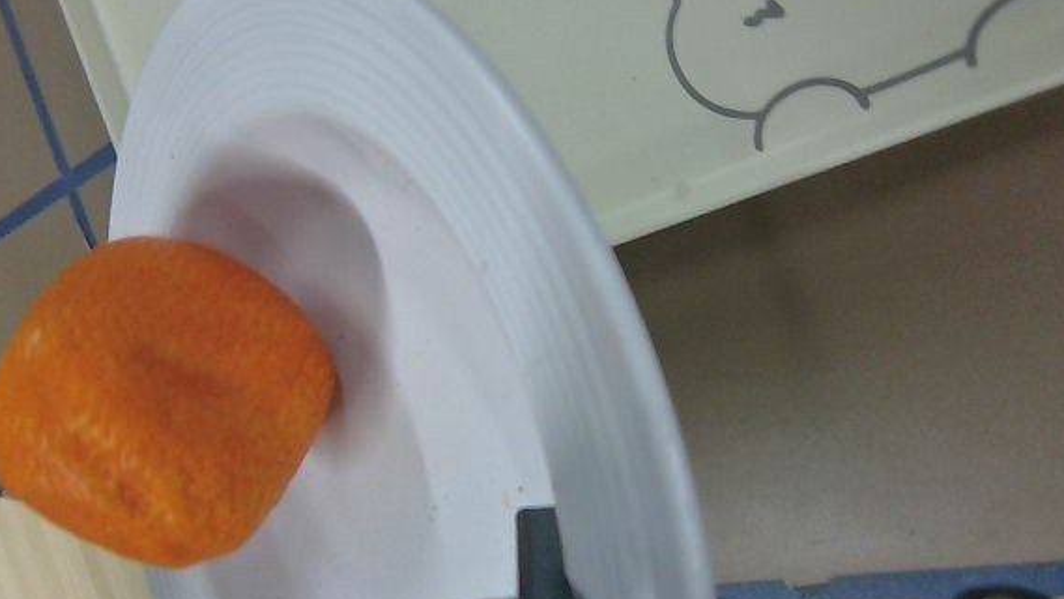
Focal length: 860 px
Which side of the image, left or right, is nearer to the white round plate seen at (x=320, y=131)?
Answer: left
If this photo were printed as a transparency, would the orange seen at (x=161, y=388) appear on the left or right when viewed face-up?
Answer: left
